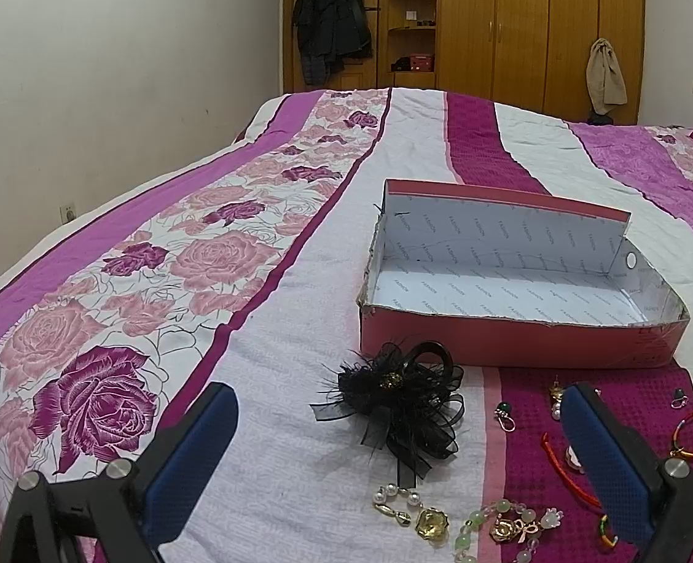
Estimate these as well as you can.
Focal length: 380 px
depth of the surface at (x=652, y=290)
Approx. 278 mm.
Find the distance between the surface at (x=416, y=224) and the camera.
Approx. 370 mm.
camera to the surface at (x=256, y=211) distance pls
Approx. 502 mm.
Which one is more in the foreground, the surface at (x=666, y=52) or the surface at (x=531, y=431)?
The surface at (x=531, y=431).
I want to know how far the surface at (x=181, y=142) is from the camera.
Approx. 1984 mm.
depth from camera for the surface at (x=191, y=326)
Approx. 304 mm.
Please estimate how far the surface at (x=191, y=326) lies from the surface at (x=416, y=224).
Approx. 234 mm.
